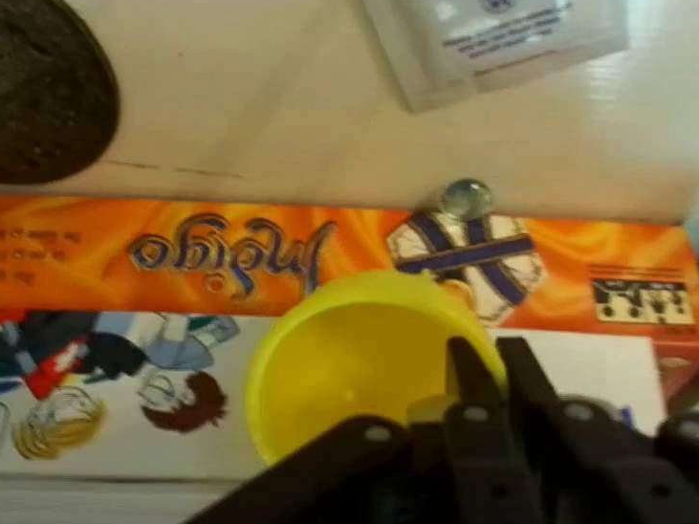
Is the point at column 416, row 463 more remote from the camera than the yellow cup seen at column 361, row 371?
No.
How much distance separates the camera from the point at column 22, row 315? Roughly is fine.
~8 inches.
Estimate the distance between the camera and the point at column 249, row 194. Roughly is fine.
~10 inches.
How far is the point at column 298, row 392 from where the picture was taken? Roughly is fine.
~7 inches.
